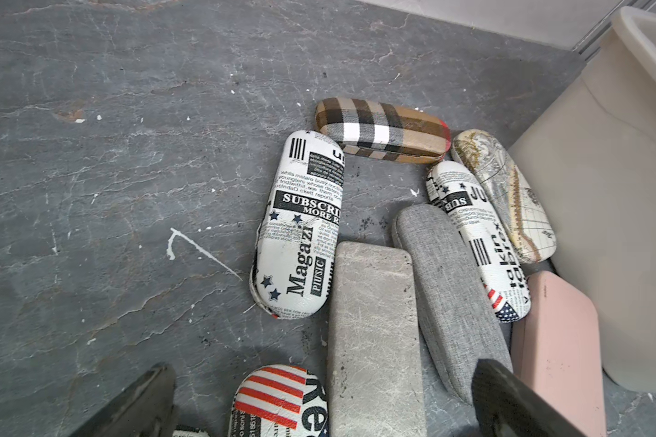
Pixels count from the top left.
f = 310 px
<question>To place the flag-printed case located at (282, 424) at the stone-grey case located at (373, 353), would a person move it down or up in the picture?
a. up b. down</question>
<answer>a</answer>
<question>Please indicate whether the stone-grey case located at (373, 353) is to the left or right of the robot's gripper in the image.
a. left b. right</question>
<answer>b</answer>
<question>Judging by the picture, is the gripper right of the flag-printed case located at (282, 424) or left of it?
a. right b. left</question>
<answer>a</answer>
